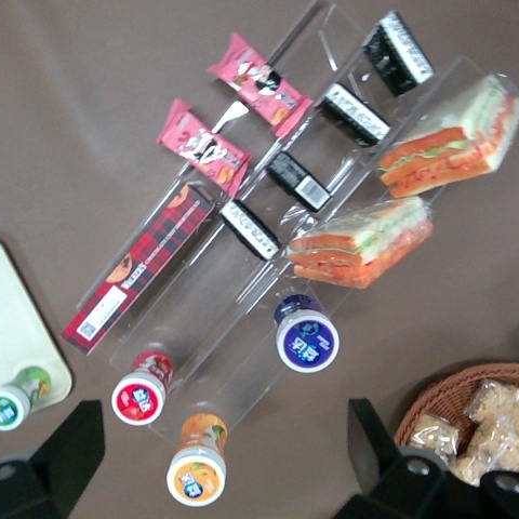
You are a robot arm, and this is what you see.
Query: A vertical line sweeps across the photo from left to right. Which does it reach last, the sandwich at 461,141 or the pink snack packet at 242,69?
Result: the sandwich
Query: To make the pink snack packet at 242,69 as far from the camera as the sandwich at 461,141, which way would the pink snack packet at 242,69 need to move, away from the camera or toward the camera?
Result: toward the camera
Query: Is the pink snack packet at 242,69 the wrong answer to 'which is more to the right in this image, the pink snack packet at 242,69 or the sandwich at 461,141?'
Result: yes
